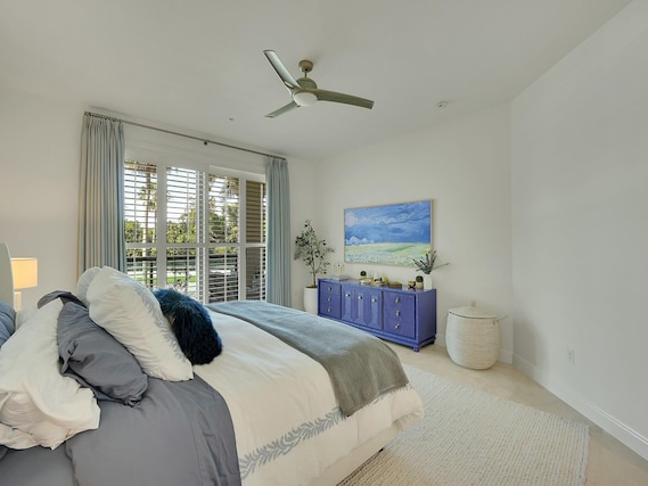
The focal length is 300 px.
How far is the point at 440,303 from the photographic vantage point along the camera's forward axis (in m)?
3.71

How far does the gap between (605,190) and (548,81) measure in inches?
44.4

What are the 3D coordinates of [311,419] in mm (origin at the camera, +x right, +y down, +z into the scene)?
(-54, 788, 1358)

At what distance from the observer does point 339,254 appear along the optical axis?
4940mm

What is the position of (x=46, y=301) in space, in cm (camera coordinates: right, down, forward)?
(-160, 34, 180)

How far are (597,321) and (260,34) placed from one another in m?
3.11

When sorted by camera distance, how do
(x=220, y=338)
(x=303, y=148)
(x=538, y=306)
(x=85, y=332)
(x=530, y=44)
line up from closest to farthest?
(x=85, y=332), (x=220, y=338), (x=530, y=44), (x=538, y=306), (x=303, y=148)

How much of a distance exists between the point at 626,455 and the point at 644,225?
1.38m

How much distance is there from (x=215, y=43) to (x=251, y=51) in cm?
25

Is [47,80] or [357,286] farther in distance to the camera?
[357,286]

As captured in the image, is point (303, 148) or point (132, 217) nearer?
point (132, 217)

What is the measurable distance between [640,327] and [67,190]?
4881mm

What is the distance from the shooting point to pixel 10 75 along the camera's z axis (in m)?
2.68

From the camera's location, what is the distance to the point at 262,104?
3.16m

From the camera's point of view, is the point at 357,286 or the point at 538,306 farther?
the point at 357,286

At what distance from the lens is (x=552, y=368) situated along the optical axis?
8.27ft

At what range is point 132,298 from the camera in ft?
4.26

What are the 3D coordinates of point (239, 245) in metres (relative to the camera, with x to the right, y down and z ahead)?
(-1.24, 0.03, 4.54)

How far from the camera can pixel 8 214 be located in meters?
2.92

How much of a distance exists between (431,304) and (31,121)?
459 cm

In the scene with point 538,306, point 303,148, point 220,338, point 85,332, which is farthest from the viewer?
point 303,148

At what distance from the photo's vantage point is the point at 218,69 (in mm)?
2551

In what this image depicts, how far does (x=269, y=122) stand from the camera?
3.63m
